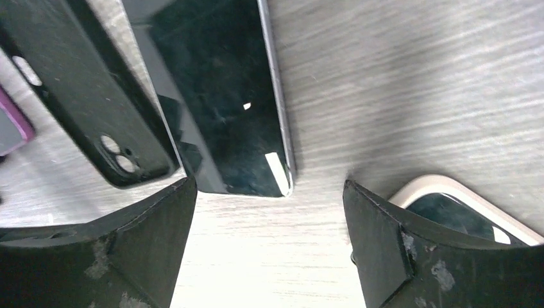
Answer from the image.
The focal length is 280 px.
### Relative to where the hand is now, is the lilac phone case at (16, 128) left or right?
left

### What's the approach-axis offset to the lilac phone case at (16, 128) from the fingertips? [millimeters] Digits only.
74

